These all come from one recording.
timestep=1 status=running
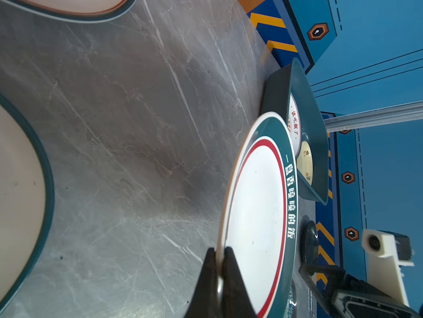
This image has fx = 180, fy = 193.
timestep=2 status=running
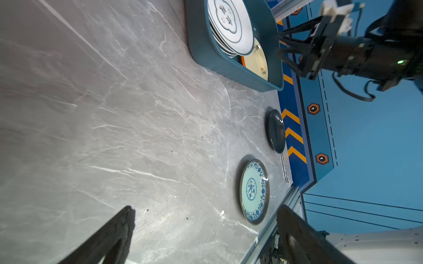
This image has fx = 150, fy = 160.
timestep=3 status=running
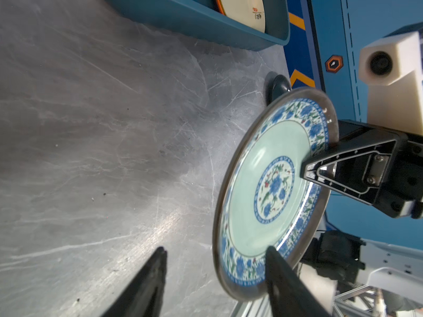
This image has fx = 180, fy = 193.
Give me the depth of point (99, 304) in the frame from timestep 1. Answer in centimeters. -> 16.2
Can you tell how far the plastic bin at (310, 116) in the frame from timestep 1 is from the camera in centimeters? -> 53.7
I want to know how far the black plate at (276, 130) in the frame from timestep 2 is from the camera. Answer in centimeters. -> 55.9
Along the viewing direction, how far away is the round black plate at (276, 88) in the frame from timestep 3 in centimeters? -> 42.8
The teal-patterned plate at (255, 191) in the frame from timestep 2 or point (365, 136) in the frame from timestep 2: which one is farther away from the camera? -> point (365, 136) in the frame from timestep 2
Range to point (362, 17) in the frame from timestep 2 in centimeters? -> 49.3
